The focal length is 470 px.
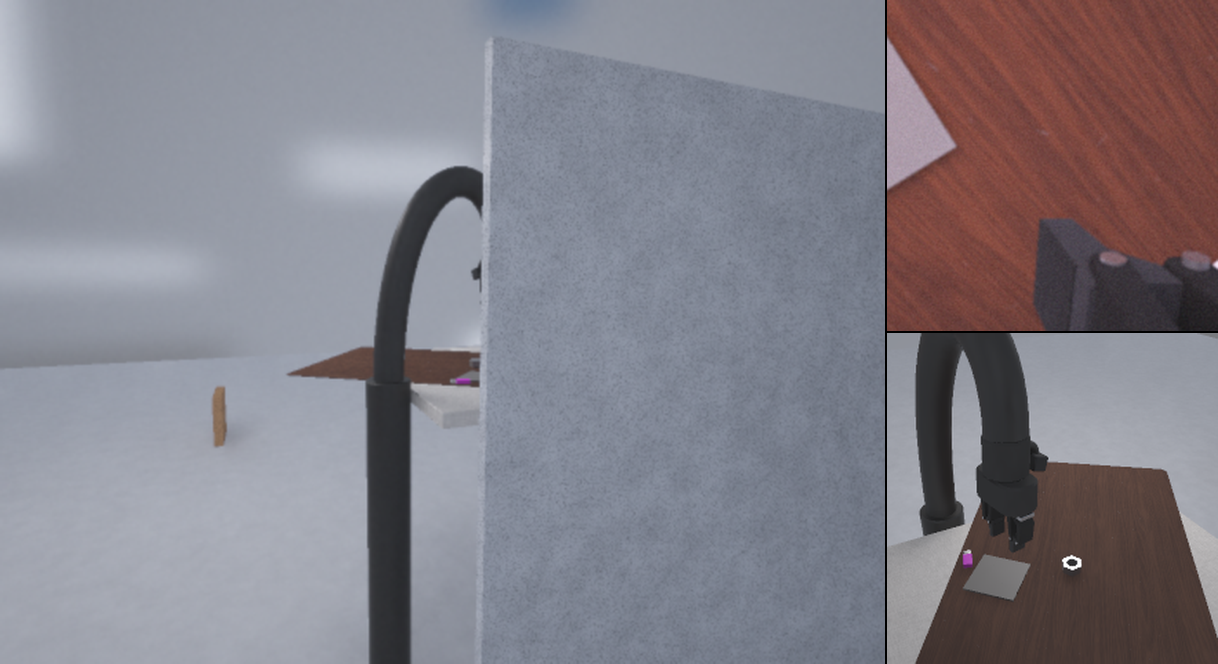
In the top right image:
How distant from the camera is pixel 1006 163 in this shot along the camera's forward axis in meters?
0.23

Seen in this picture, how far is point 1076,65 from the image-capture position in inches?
9.03

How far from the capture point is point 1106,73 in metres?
0.23

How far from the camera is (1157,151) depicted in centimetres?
25.7

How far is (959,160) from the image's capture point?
0.23 metres

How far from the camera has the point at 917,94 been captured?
0.20m

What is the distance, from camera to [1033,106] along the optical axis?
0.23 m
